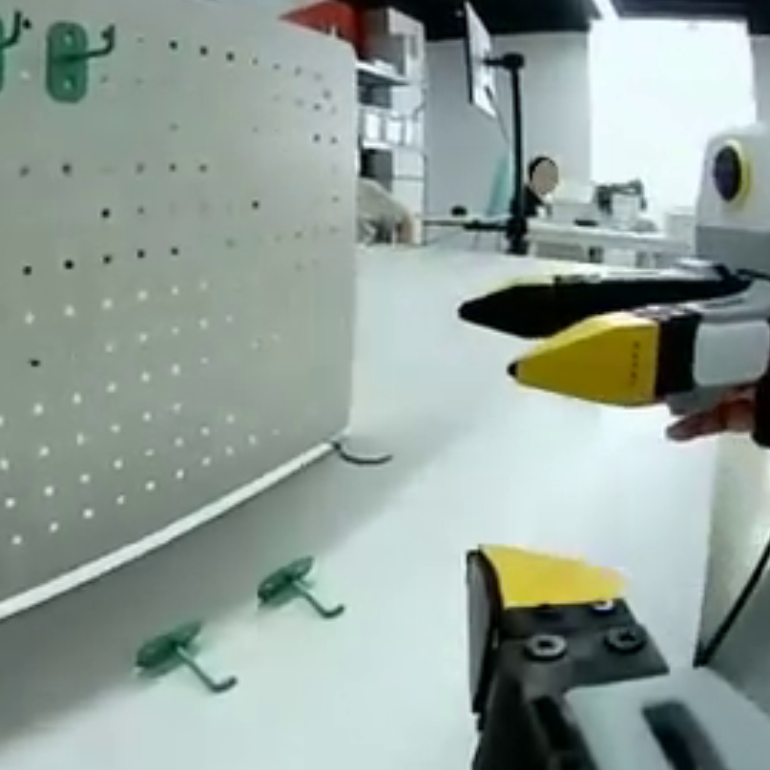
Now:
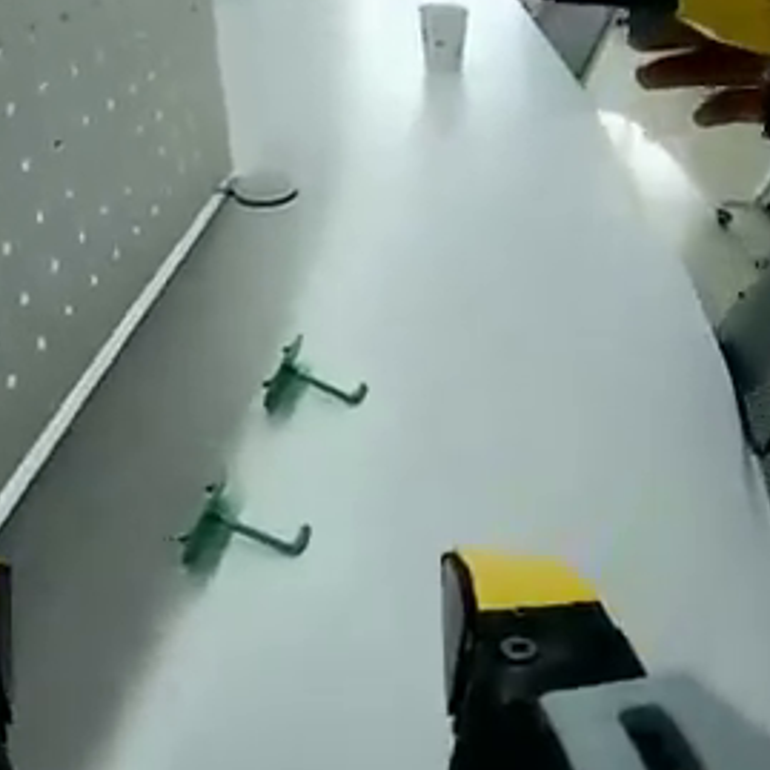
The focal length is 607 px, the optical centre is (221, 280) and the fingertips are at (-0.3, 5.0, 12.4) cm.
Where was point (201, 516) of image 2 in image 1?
[168, 642]
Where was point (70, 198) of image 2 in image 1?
[176, 411]
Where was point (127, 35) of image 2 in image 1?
[260, 304]
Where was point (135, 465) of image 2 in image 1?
[150, 604]
